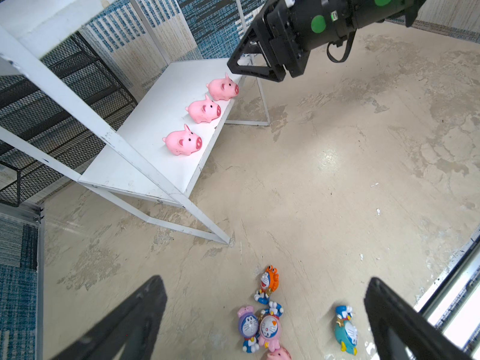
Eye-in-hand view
What is the depth gap between the gripper fingertips and the blue-hooded figurine at <347, 330>, along the approach direction only in cm? Round it. Answer in JSON. Answer: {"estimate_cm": 8}
In the approach direction, what's the distance between the fingertips and the pink-hooded figurine at <270, 328> in cm? Round it. Answer in JSON. Answer: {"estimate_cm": 10}
In the left-right direction, how far is the blue-hooded figurine at <347, 330> from the fingers in cm? Round it. Answer in JSON. Count left as positive. Answer: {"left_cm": -10}
Fingertips to the orange-hooded figurine at <269, 280>: how far in cm? Round it. Answer in JSON. Answer: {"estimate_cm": 23}
How far forward along the gripper's pointing direction does the purple-hooded figurine at <249, 325> sit relative to the gripper's fingertips in cm? Round it. Answer in JSON. Answer: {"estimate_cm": 10}
In the gripper frame, what is the left/right and up/down move toward the pink-hooded figurine at <270, 328> in cm? Round it. Answer in JSON. Use signs: + is left and up. Answer: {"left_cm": -1, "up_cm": -21}
